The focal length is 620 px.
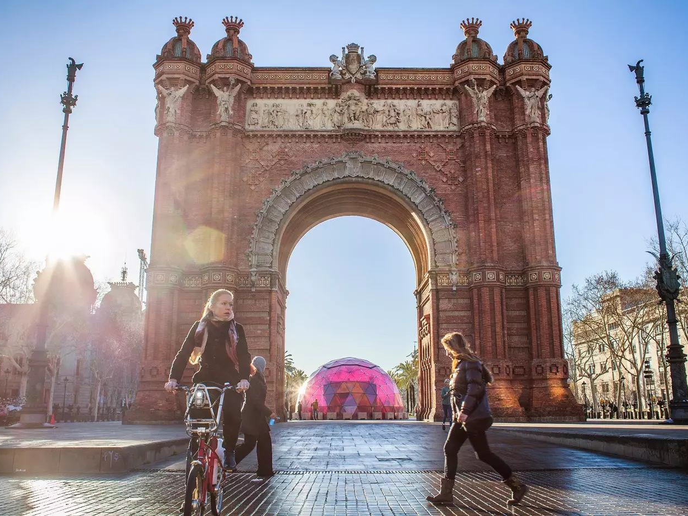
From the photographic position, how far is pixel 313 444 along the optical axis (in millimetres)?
13929

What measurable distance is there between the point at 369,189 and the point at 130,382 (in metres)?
47.2

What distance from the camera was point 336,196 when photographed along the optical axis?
98.1 ft

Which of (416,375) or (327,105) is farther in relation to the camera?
(416,375)

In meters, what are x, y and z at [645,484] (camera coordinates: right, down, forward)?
(3.60, 2.71, 7.30)

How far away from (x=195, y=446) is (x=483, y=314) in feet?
70.9

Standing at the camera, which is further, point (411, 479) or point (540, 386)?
point (540, 386)

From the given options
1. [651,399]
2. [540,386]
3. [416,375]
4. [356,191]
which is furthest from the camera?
[416,375]

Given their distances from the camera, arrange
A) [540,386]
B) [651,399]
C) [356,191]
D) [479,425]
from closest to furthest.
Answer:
[479,425] → [540,386] → [356,191] → [651,399]

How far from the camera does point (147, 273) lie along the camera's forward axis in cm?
2644

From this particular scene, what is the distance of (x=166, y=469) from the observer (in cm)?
906

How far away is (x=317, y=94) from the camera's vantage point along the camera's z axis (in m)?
29.0

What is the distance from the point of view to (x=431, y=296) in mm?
26779

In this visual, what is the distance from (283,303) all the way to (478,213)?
10446 millimetres

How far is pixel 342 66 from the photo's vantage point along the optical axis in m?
28.8

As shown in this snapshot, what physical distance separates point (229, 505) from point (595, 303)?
134 ft

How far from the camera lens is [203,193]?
90.5 ft

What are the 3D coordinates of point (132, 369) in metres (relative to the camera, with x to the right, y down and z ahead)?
(-21.66, 11.38, 63.56)

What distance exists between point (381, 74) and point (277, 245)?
9.47 metres

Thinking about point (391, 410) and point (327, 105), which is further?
point (391, 410)

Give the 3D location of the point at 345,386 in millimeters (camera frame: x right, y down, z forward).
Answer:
(118, 10530, 50413)

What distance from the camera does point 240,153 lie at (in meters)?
28.2

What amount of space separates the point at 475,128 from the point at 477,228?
461 centimetres
